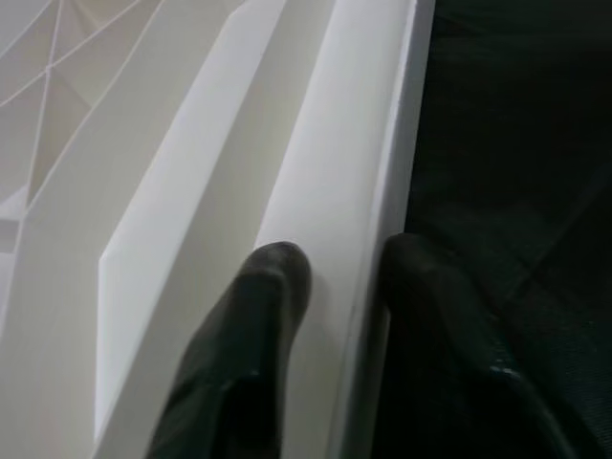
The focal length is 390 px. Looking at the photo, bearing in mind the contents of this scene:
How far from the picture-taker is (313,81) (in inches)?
7.27

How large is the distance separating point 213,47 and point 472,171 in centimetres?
16.4

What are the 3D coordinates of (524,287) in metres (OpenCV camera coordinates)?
(0.063, 0.017, 0.113)

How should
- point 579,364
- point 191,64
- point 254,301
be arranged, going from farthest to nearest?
point 191,64 > point 579,364 > point 254,301

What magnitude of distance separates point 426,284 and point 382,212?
0.034 m

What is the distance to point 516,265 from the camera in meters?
0.118

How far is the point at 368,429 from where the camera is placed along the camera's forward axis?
0.281ft

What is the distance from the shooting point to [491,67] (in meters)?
0.165

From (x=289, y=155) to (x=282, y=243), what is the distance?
0.261 feet

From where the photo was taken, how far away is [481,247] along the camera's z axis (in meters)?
0.123

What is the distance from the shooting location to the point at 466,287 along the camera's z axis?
0.067 metres

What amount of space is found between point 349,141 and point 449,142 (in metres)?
0.039

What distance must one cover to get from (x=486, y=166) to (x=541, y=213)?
25mm

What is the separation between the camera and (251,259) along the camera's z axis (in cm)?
8.2

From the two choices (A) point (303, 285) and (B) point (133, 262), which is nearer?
(A) point (303, 285)

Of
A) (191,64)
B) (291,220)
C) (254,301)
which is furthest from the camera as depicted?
(191,64)

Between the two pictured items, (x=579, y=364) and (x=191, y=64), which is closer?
(x=579, y=364)

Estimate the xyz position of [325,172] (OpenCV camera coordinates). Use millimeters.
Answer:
(6, -22, 154)

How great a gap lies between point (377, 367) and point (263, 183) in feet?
0.295

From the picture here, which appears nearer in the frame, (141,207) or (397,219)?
(397,219)

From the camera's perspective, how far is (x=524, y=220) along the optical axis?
125 mm

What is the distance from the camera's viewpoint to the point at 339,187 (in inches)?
5.74

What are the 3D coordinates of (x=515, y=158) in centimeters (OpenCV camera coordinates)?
(7.3, -2.5, 13.7)
